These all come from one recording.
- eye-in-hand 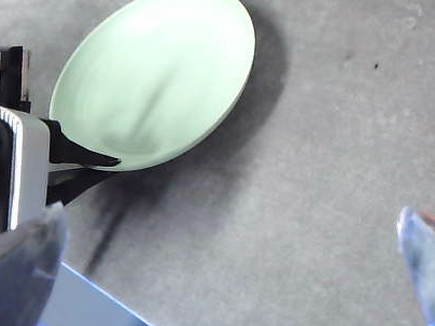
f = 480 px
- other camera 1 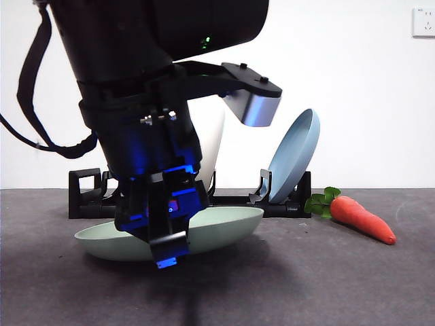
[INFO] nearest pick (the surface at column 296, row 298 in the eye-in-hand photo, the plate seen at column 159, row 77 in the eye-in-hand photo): the surface at column 296, row 298 in the eye-in-hand photo
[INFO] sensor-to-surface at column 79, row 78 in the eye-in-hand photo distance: 0.469 m
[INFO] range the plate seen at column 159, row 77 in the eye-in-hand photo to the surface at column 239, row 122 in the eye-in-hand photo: 0.098 m
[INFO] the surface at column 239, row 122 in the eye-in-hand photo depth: 0.400 m
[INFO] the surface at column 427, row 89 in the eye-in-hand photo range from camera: 0.352 m
